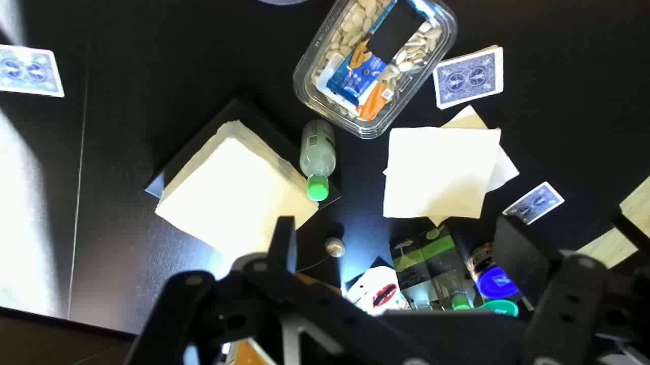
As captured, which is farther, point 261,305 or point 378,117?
point 378,117

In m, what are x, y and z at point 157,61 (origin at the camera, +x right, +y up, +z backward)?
(-0.234, 0.170, -0.510)

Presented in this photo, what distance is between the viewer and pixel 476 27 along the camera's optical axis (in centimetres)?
49.3

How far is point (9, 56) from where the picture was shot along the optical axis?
1.659 feet

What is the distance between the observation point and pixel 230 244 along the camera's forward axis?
1.858 feet

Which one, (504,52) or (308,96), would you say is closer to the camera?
(308,96)

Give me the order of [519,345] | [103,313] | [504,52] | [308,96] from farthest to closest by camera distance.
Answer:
[103,313] > [504,52] > [308,96] > [519,345]

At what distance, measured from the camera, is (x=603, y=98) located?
547mm

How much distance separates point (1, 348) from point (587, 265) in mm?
1299

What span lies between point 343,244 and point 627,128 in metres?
0.486

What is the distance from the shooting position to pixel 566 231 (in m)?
0.683

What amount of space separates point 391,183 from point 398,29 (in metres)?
0.258

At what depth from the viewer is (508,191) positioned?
0.635m

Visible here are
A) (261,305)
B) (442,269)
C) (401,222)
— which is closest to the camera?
(261,305)

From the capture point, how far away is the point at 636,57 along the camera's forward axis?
516mm

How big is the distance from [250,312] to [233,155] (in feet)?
1.294

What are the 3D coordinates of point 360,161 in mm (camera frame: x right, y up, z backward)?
(52, 38, -599)

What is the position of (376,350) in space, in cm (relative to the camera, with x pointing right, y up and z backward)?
(1.0, -3.2, -7.3)

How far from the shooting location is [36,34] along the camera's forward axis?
0.490m

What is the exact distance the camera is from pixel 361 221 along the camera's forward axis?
2.181 ft

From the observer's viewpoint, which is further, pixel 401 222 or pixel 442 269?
pixel 401 222

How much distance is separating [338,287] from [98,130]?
0.509m

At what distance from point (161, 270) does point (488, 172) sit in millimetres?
628
